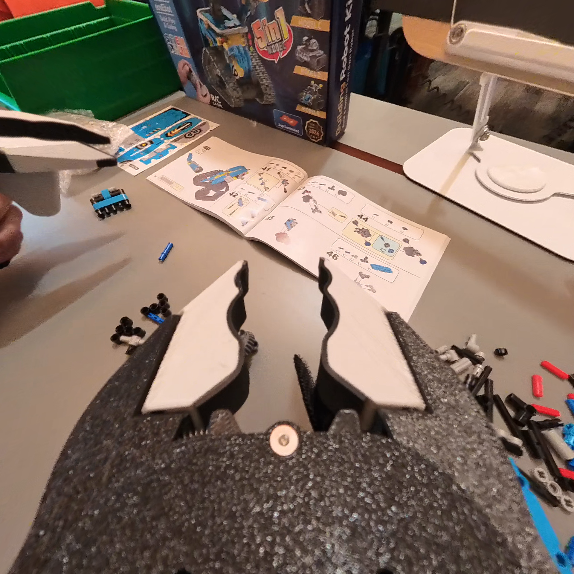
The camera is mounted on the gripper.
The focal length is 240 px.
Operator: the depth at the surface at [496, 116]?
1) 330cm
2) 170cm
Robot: 2)
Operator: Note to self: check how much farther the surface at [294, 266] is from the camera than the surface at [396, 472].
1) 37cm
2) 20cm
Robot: 2)
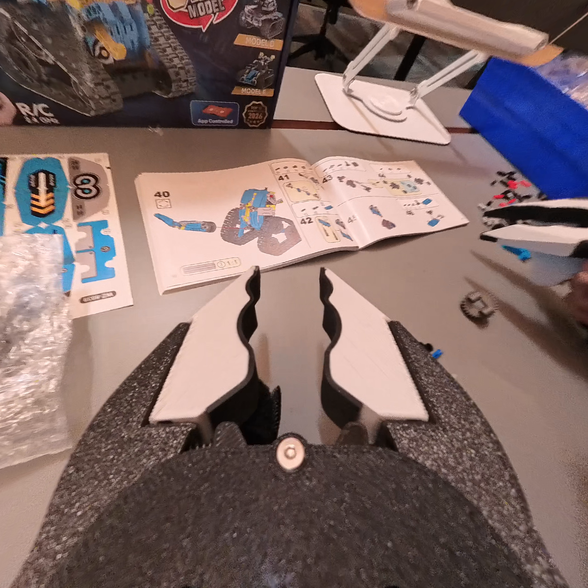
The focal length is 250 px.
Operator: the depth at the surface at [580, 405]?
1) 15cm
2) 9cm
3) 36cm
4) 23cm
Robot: 4)
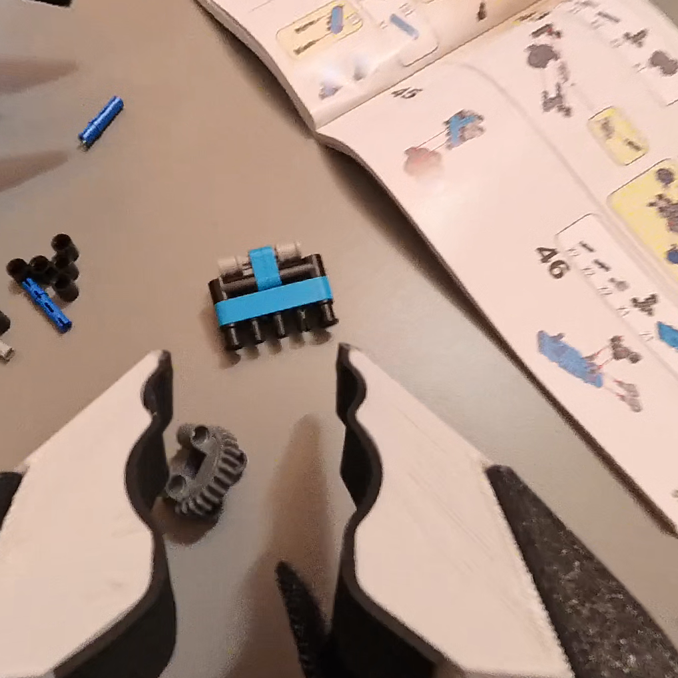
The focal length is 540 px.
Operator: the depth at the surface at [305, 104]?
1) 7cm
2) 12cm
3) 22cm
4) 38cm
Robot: 3)
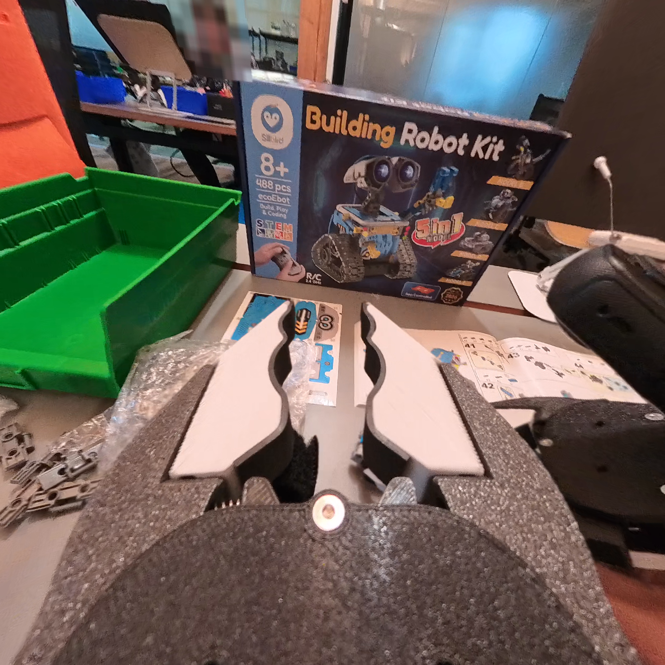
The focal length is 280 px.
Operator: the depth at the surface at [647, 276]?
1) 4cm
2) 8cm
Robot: 2)
